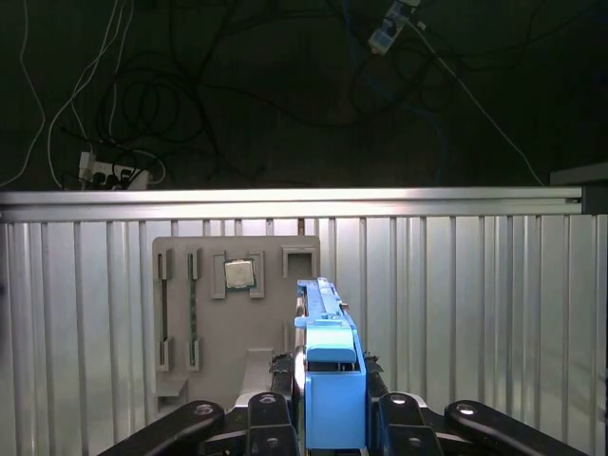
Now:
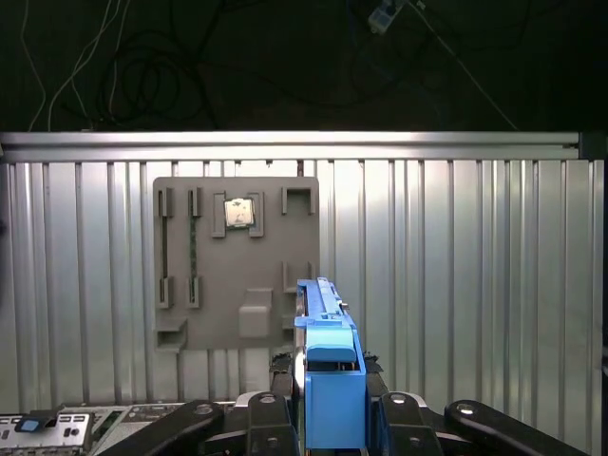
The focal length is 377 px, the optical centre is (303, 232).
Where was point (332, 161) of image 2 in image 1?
[333, 219]
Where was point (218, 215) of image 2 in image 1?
[218, 276]
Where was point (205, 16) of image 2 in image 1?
[205, 37]
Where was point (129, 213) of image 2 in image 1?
[129, 273]
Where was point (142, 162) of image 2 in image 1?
[141, 221]
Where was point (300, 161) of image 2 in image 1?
[301, 219]
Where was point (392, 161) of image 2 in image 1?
[394, 218]
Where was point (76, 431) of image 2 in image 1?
out of view
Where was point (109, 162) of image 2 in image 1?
[108, 222]
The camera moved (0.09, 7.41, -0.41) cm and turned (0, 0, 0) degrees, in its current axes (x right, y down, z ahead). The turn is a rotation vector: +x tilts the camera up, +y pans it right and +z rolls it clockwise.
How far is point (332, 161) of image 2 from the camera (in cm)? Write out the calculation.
Same point in image 1: (333, 219)
Lens distortion: small
With the camera's turn undone = (333, 219) rotated by (0, 0, 0) degrees = (333, 219)
Disparity in y = 219 − 161 = 58 px
Pixels from centre = 219 − 232 = -13 px
Depth = (focal length × move down − pixels from centre × move ahead) / disparity = (377 × 7.41 − (-13) × (-0.41)) / 58 = (2793.57 − 5.33) / 58 = 2788.24 / 58 = 48.1 cm
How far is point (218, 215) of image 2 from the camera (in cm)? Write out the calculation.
Same point in image 1: (218, 276)
Lens distortion: small
With the camera's turn undone = (218, 276) rotated by (0, 0, 0) degrees = (218, 276)
Disparity in y = 276 − 215 = 61 px
Pixels from centre = 276 − 232 = 44 px
Depth = (focal length × move down − pixels from centre × move ahead) / disparity = (377 × 7.41 − 44 × (-0.41)) / 61 = (2793.57 − (-18.04)) / 61 = 2811.61 / 61 = 46.1 cm
